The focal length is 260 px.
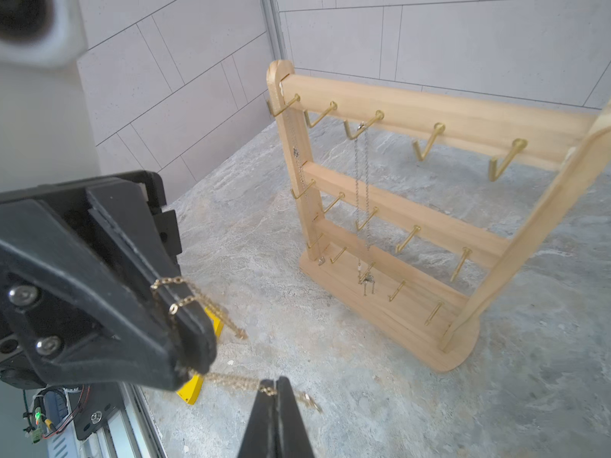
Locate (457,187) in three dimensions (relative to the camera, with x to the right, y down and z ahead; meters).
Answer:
(0.257, -0.065, 0.487)

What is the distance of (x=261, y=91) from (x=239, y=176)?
30.2cm

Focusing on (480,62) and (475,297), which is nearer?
(475,297)

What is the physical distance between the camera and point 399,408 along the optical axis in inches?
12.27

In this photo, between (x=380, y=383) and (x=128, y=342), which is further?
(x=380, y=383)

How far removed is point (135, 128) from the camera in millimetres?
581

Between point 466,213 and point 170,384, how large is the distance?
1.590ft

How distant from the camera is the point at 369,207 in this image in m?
0.269

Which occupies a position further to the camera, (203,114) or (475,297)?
(203,114)

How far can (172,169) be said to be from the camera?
679 millimetres

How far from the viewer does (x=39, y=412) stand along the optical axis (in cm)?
32.7

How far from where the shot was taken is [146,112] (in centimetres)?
58.5

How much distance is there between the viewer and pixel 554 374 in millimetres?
311

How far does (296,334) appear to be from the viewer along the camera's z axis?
0.382 metres

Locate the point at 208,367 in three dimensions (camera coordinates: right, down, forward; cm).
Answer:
(-3.1, 4.2, 7.7)

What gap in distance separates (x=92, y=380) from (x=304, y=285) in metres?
0.354

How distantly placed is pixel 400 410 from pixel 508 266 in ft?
0.678
